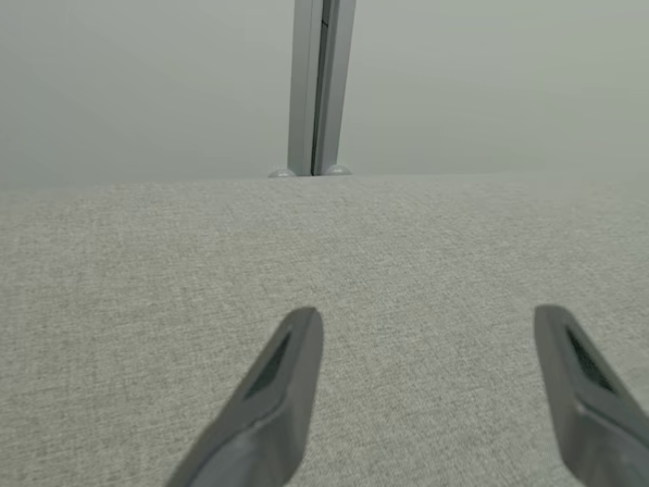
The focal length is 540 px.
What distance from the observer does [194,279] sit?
0.249 m

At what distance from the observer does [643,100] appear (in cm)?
75.2

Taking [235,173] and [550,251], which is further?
[235,173]

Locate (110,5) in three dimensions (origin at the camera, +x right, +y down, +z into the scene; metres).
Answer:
(-0.187, -0.211, 0.524)

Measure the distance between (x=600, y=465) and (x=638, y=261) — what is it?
27.5 centimetres

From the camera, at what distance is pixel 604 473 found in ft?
0.213

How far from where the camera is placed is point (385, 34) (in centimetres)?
61.6

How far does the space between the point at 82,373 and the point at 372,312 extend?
0.349 feet

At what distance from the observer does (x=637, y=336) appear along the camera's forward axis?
23.1 centimetres

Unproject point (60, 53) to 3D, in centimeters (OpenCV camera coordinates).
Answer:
(-23.3, -17.0, 53.5)

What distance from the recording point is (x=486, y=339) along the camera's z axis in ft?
0.732

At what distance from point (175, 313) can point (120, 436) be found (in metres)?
0.060

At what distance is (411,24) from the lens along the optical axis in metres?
0.617

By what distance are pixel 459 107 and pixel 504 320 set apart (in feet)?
1.678

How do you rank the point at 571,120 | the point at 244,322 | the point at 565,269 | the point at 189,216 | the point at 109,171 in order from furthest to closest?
1. the point at 571,120
2. the point at 109,171
3. the point at 189,216
4. the point at 565,269
5. the point at 244,322

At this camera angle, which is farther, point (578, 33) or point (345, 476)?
point (578, 33)

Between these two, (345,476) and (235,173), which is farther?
(235,173)

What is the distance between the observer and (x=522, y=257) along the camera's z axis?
28.6 cm

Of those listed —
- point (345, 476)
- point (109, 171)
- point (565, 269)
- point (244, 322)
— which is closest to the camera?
point (345, 476)

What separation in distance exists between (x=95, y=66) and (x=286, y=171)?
21.7 centimetres

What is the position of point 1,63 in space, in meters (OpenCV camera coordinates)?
(-0.277, -0.157, 0.526)

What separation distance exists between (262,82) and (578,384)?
0.568m

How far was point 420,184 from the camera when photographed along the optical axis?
0.391m
